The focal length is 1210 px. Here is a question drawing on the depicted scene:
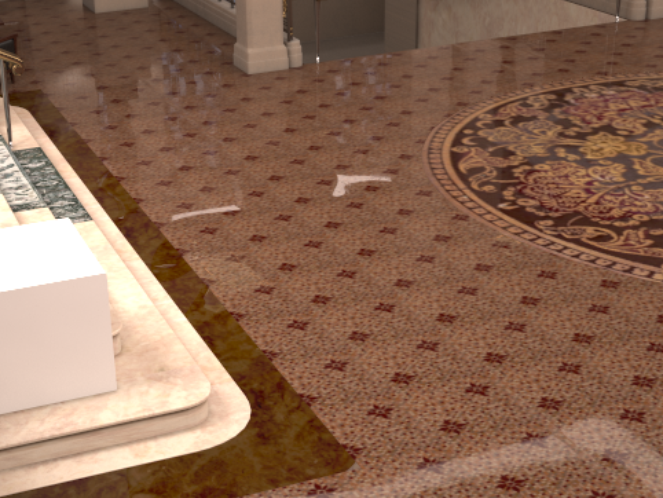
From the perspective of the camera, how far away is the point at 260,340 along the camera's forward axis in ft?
22.9

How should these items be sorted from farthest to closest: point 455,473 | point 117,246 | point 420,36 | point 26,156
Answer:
point 420,36 → point 26,156 → point 117,246 → point 455,473

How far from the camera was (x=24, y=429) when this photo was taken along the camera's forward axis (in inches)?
228

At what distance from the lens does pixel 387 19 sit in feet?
64.0

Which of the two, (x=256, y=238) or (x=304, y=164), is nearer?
(x=256, y=238)

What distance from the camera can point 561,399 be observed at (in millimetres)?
6380

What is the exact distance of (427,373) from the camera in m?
6.63

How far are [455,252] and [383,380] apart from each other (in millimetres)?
1810

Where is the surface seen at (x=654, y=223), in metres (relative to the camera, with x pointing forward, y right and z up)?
(8.60, 2.21, 0.17)

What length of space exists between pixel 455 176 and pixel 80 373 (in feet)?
14.1

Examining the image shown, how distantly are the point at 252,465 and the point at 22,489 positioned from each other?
1097 mm

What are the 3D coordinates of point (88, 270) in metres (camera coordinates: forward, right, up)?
(5.93, -1.20, -0.11)

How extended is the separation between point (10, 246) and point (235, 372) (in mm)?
1408

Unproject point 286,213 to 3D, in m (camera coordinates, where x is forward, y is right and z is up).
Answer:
(8.81, -0.33, 0.25)

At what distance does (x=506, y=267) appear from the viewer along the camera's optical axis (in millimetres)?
7913

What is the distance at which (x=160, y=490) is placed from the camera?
5597mm

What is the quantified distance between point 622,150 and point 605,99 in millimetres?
1442

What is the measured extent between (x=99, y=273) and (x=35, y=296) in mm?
337

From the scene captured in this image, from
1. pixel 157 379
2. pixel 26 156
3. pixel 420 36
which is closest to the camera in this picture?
pixel 157 379

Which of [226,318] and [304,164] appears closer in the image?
[226,318]

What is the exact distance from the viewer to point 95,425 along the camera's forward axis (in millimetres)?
5840

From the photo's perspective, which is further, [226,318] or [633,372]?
[226,318]

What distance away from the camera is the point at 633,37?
1343 cm
